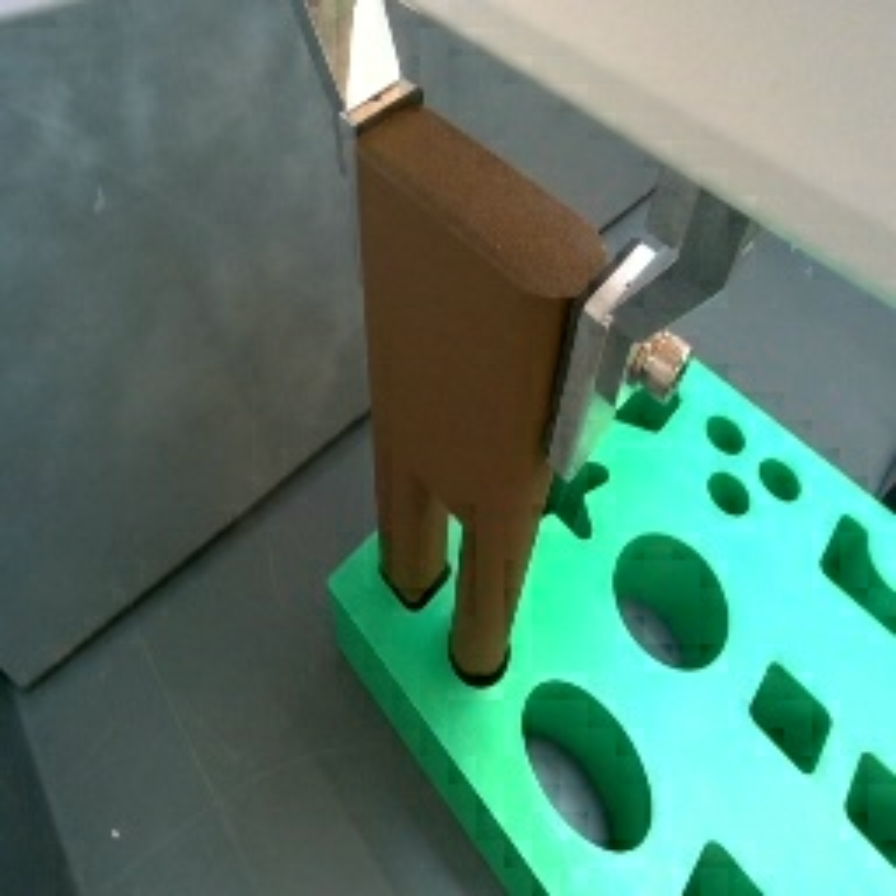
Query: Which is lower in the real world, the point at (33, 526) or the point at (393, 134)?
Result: point at (33, 526)
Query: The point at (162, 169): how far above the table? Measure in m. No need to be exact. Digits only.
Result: 0.11
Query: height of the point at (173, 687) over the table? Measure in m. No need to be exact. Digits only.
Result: 0.00
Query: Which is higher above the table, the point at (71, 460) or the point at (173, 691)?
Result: point at (71, 460)
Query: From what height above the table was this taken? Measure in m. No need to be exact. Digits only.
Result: 0.27
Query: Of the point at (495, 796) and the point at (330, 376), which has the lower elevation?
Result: point at (330, 376)
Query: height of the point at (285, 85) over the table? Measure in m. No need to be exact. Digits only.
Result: 0.12
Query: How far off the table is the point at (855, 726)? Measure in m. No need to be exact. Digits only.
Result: 0.05
